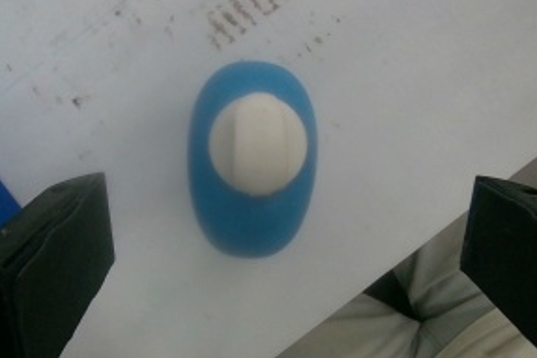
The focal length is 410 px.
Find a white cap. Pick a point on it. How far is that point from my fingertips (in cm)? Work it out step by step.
Where the fingertips would meet: at (280, 190), depth ≈ 11.4 cm
White cap: at (257, 135), depth ≈ 12.7 cm
Ahead = object depth - fingertip depth = 12.7 - 11.4 = 1.3 cm
Right of the fingertips ≈ -0.6 cm
Down from the fingertips ≈ -1.6 cm
Total distance = √(ahead² + right² + down²) = √(1.3² + (-0.6)² + (-1.6)²) = 2.1 cm
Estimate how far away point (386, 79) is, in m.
0.326
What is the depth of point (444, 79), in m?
0.328
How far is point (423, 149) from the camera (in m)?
0.329
